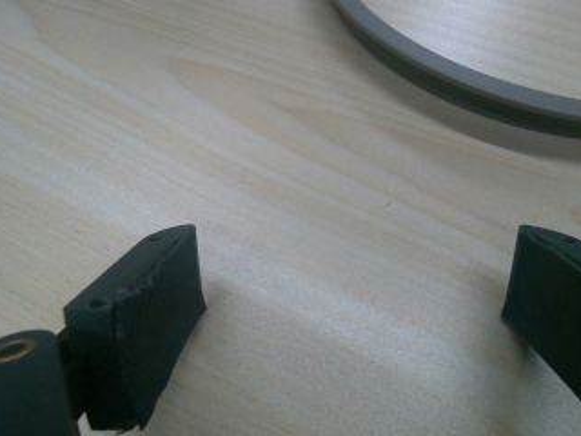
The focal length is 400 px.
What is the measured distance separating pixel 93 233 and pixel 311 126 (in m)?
0.075

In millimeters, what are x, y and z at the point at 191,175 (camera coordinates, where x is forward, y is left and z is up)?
(126, 31, 13)

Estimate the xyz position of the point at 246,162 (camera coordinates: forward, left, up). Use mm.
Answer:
(127, 14, 18)

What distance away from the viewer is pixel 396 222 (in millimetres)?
113

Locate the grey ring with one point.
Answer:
(516, 93)

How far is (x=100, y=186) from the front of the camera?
0.126 metres

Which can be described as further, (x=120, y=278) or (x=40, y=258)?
(x=40, y=258)

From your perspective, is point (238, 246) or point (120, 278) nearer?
point (120, 278)

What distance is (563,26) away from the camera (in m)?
0.151

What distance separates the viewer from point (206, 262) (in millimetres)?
111

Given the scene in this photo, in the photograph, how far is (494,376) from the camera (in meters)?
0.091

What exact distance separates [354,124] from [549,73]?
77mm

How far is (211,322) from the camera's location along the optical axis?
103 millimetres

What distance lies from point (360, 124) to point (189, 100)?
6.1 cm

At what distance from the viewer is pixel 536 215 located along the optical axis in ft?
0.365

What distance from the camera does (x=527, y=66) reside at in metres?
0.141

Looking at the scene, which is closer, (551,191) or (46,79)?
(551,191)
